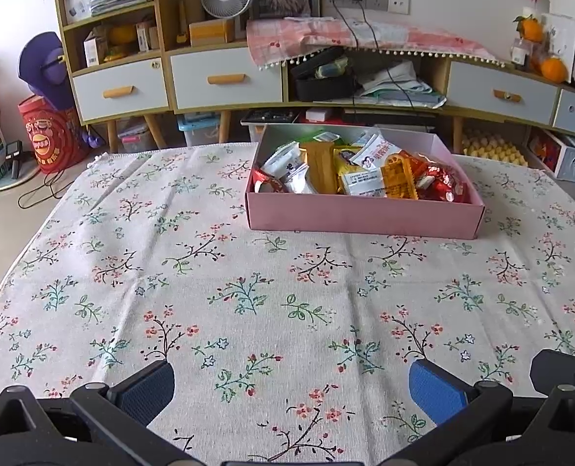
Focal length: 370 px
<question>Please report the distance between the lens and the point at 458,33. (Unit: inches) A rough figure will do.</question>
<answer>44 in</answer>
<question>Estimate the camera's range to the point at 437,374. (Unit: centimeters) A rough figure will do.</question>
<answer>11 cm</answer>
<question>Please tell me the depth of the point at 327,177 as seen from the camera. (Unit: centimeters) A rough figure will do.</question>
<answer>37 cm</answer>
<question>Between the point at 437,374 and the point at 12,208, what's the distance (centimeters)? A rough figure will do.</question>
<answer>151 cm</answer>
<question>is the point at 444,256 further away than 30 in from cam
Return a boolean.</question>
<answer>False</answer>
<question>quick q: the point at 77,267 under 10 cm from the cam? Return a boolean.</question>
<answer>False</answer>
